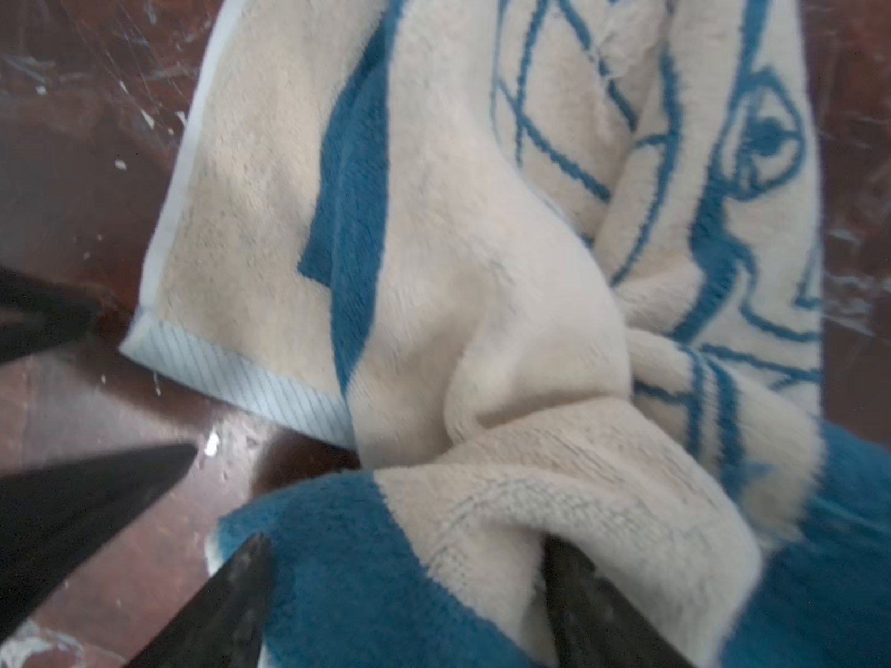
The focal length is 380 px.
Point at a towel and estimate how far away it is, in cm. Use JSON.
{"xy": [485, 254], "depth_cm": 9.9}
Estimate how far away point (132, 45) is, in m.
0.122
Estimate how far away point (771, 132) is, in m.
0.123
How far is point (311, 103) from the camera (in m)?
0.129
